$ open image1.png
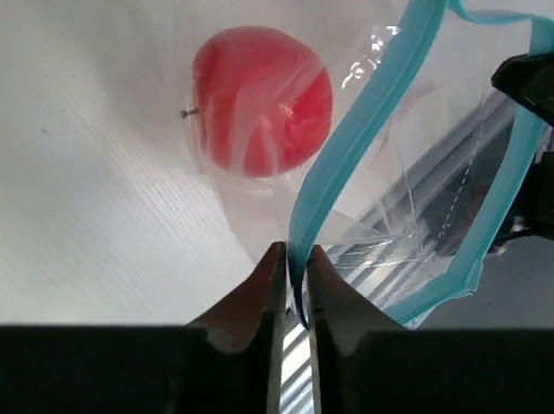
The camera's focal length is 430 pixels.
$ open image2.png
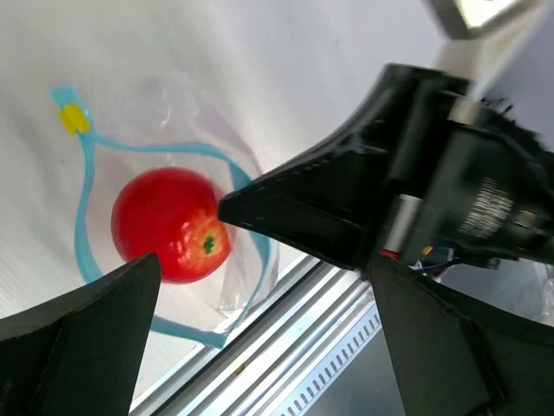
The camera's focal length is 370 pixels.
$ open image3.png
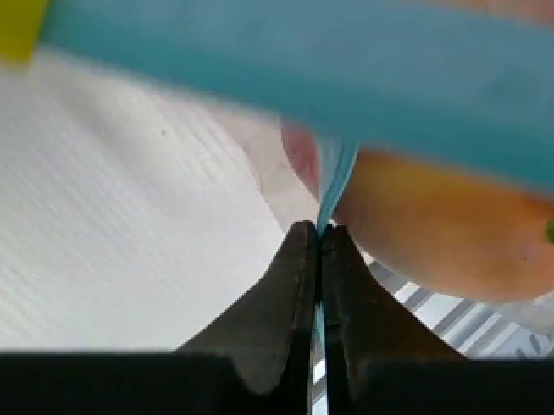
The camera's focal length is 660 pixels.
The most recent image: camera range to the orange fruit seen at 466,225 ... 13.6 centimeters.
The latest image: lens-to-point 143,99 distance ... 24.5 centimeters.
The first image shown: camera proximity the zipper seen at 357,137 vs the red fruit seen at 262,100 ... The zipper.
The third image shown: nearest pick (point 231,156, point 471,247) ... Point 471,247.
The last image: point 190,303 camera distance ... 28.8 centimeters.
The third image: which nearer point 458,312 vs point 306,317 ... Point 306,317.
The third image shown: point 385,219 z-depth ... 14.4 centimeters.
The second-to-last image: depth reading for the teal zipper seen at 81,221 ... 30.8 centimeters.
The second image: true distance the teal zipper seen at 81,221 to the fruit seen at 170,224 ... 13.8 centimeters.
